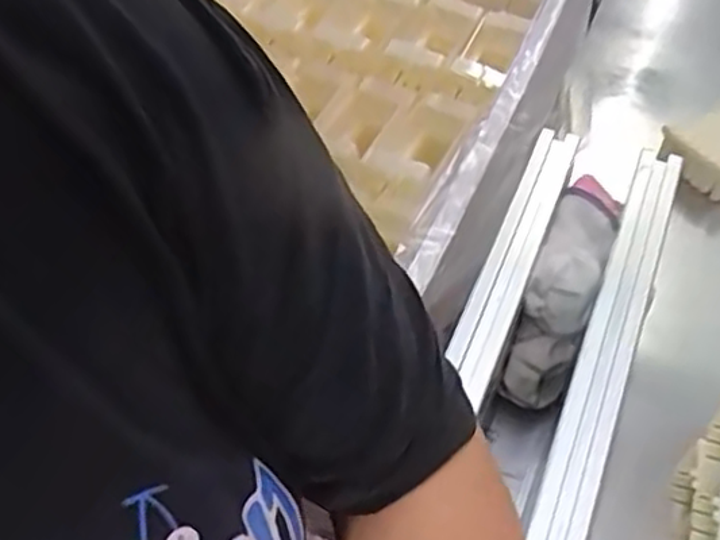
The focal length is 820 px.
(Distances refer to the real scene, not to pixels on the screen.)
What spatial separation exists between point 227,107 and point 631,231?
1.317 ft

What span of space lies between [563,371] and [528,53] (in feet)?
0.842

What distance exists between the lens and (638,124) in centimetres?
87.9

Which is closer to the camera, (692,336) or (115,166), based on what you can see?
(115,166)

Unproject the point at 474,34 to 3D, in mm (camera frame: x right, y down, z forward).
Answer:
(103, -213, 742)

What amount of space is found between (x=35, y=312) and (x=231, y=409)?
84 mm

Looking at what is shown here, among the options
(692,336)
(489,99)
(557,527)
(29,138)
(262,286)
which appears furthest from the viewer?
(692,336)

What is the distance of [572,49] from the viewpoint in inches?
32.75

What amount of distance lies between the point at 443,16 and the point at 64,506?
0.634 meters

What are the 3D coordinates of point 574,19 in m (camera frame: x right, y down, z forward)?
(0.215, -0.251, 0.827)

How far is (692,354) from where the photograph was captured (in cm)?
75.4

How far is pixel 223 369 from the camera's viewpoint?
0.829 feet

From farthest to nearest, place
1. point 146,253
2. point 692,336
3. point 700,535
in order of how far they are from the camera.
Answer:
point 692,336 → point 700,535 → point 146,253

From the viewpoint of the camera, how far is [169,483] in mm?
227

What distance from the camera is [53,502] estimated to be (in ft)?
0.677

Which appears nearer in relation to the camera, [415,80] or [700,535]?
[700,535]

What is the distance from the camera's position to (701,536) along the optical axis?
1.576ft

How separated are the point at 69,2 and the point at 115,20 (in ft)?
0.039

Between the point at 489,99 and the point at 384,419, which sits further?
the point at 489,99

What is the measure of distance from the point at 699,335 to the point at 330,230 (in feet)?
1.850

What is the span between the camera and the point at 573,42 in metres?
0.831

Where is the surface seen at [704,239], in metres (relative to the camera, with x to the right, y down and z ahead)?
(0.316, -0.028, 0.762)

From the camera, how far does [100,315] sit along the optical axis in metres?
0.210
